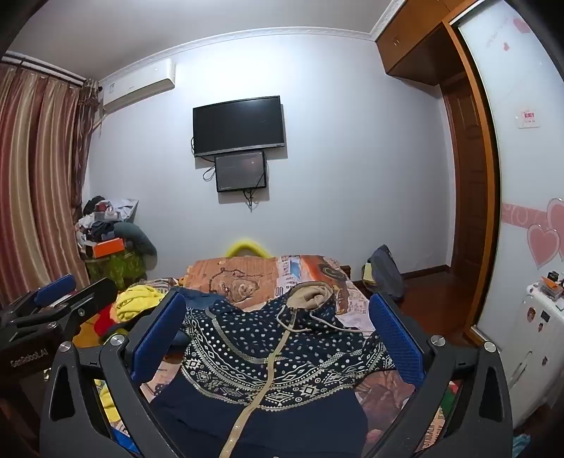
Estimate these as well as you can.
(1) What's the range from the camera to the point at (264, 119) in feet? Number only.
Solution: 5.0
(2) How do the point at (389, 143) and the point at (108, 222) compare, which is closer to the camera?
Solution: point at (108, 222)
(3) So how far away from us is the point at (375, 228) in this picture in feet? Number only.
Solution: 5.8
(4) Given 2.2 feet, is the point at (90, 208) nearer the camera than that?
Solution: no
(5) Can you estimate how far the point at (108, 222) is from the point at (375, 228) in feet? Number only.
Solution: 7.4
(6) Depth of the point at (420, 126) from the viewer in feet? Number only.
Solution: 5.1
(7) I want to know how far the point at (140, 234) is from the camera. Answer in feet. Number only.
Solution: 5.3
